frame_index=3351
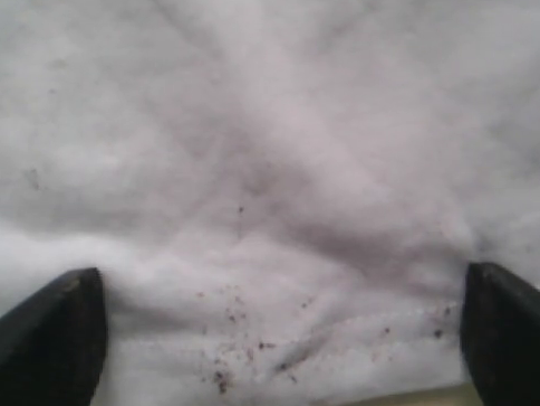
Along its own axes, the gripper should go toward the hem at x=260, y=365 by 6mm left and 13mm down.
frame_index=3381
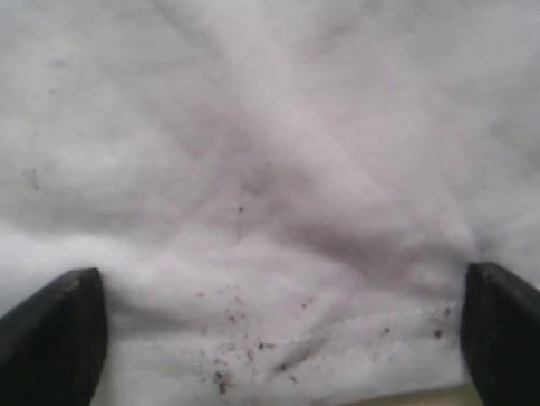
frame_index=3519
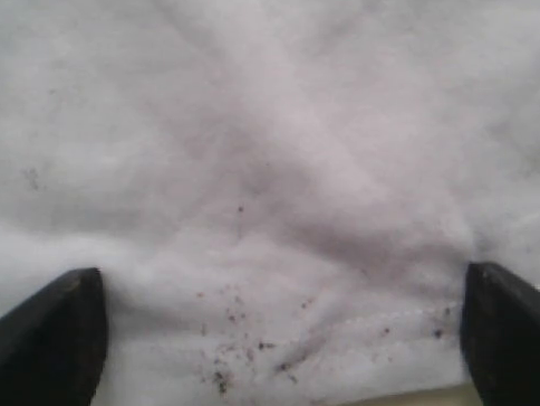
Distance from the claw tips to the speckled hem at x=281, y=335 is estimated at 7mm.
